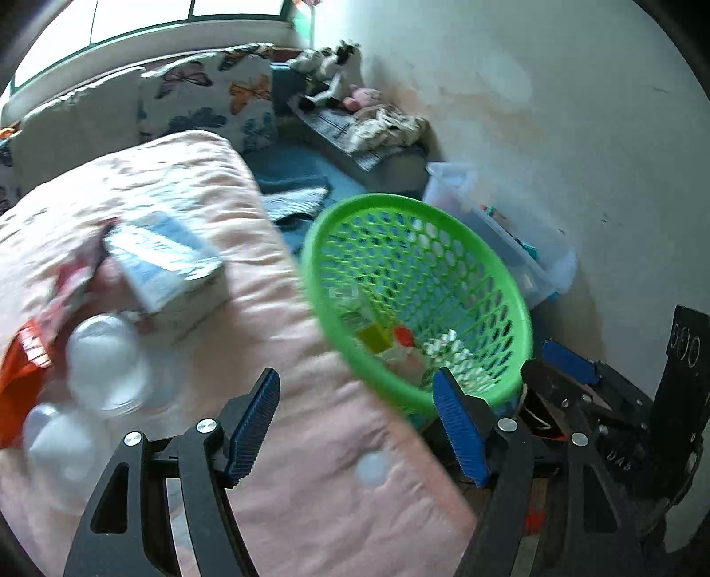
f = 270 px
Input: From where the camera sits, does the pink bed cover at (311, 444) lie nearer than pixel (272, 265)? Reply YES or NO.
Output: YES
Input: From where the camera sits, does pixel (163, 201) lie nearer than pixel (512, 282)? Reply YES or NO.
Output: YES
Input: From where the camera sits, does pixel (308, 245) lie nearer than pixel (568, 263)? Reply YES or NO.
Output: YES
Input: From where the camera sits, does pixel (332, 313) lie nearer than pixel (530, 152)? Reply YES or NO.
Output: YES
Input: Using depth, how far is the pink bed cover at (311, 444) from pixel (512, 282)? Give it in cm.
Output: As the crow flies, the pink bed cover at (311, 444) to pixel (512, 282) is 30.6 centimetres.
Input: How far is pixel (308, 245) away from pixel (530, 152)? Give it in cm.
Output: Measured point to point, pixel (308, 245) and pixel (530, 152) are 79.7 centimetres apart.
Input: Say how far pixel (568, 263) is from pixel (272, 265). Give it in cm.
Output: The direct distance between pixel (568, 263) and pixel (272, 265) works out to 77.8 centimetres.
